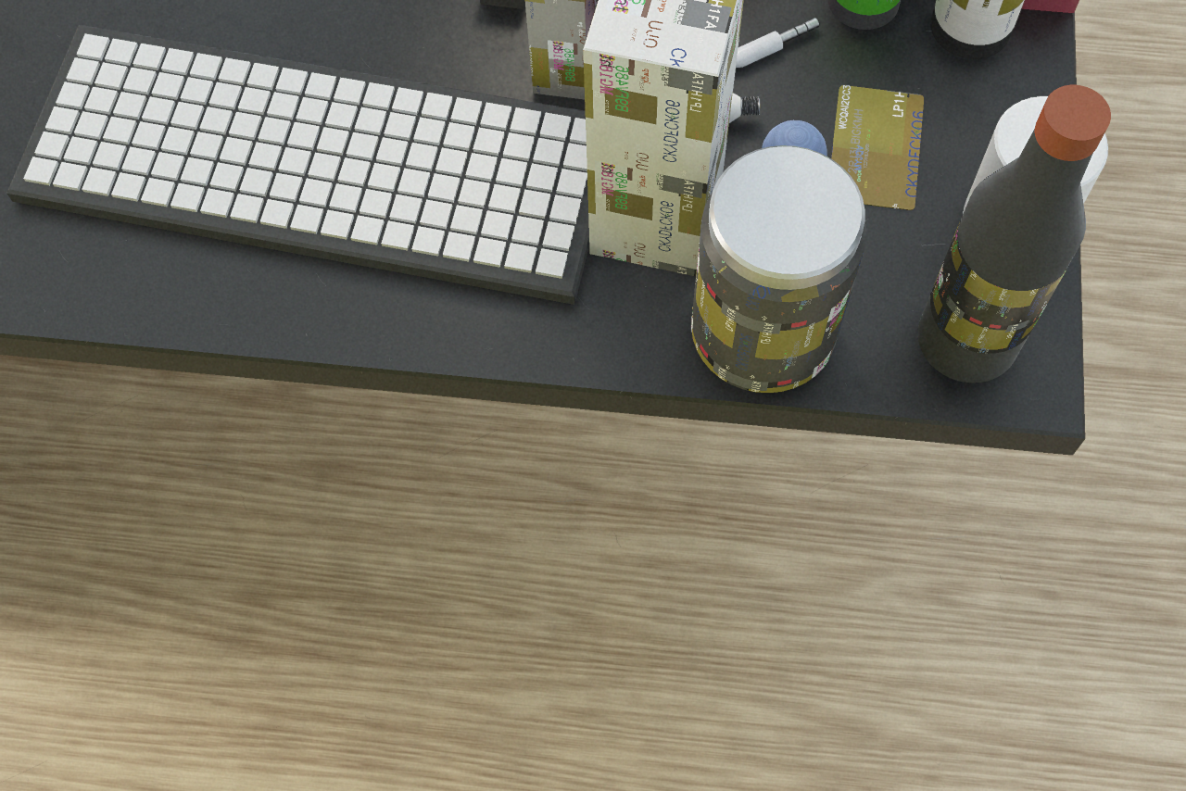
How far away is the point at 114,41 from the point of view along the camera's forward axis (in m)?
0.968

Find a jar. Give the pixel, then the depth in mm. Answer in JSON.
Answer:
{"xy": [775, 267], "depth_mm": 755}

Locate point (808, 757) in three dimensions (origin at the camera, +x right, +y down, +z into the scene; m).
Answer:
(0.212, 0.356, 1.486)

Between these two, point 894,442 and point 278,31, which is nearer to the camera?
point 278,31

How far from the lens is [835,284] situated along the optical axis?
0.772m

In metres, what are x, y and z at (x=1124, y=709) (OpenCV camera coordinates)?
(0.528, 0.313, 1.501)

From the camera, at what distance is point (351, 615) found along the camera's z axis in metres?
1.551

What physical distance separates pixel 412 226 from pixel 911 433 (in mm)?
322

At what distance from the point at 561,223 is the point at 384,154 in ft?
0.393

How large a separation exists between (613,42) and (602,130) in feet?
0.220

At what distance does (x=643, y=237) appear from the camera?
0.884 m

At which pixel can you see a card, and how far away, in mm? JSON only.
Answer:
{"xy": [879, 144], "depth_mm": 948}

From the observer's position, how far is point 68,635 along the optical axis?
5.074 ft

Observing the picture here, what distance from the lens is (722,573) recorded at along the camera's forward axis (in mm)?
1563

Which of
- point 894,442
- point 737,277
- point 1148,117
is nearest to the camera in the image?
point 737,277

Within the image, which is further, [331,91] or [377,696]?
[377,696]

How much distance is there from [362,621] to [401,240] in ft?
2.395

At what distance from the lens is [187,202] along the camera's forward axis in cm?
91.9

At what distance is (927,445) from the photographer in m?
1.618
